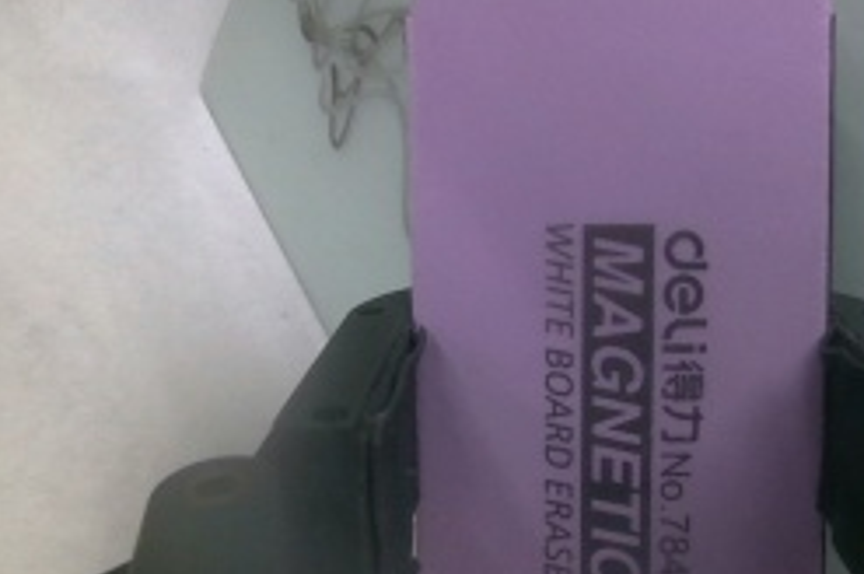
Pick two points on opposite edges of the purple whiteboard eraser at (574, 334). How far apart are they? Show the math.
Real size ≈ 4.1 cm
Opposite edges: (428, 334), (820, 334)
Size in the image = 820 - 428 = 392 px
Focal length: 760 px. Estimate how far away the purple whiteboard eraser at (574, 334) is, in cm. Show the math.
Distance = focal length · real size / size in the image = 760 · 4.1 / 392 = 7.9 cm
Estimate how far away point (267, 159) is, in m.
0.210
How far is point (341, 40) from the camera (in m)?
0.184
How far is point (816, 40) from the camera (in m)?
0.076
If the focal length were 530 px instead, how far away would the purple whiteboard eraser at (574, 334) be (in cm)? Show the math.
Distance = focal length · real size / size in the image = 530 · 4.1 / 392 = 5.5 cm
